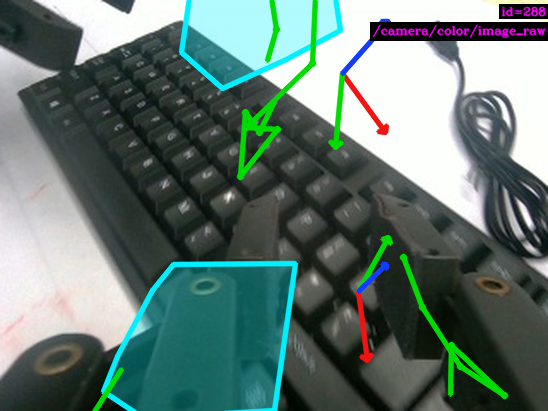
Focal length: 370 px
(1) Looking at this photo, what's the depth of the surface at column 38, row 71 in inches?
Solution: Approx. 11.5 inches.
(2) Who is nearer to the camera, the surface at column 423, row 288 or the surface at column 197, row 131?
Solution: The surface at column 423, row 288.
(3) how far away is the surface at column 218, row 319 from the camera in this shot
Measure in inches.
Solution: Approx. 2.5 inches.
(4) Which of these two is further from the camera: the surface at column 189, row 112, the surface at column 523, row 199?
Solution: The surface at column 189, row 112.
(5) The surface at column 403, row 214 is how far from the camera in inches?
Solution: Approx. 3.5 inches.
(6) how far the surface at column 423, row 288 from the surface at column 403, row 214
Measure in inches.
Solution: Approx. 0.9 inches.
